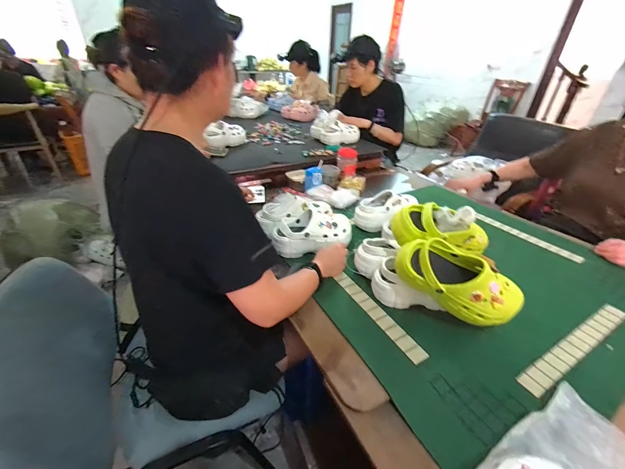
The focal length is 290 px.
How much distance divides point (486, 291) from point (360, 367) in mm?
281

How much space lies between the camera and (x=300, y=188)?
1204mm

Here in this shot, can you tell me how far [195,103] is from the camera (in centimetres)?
53.3

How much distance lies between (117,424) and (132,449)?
84 millimetres

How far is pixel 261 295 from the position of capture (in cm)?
52.2

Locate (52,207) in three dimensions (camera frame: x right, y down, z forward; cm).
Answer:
(-135.2, -13.9, 149.1)

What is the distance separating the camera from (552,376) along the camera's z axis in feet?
1.752

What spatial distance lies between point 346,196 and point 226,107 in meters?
0.626

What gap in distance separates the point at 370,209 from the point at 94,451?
94.2 centimetres

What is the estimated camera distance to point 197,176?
0.611 m

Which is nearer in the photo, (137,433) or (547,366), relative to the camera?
(547,366)

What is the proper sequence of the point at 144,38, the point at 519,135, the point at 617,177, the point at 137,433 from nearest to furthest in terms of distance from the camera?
the point at 144,38 → the point at 137,433 → the point at 617,177 → the point at 519,135

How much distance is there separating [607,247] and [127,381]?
1.334 metres

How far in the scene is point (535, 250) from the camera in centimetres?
87.0

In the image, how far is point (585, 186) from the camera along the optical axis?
3.296 feet

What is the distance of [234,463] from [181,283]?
652mm

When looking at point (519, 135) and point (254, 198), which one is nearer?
point (254, 198)

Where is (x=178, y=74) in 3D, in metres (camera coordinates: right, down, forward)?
(-0.229, -0.273, 0.491)

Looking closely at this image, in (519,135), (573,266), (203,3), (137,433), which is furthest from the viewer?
(519,135)

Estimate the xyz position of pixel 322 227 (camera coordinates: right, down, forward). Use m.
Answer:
(0.028, -0.019, 0.829)

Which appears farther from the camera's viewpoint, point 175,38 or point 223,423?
point 223,423

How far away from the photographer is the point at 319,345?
59.4 centimetres

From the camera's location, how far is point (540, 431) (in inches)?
17.55
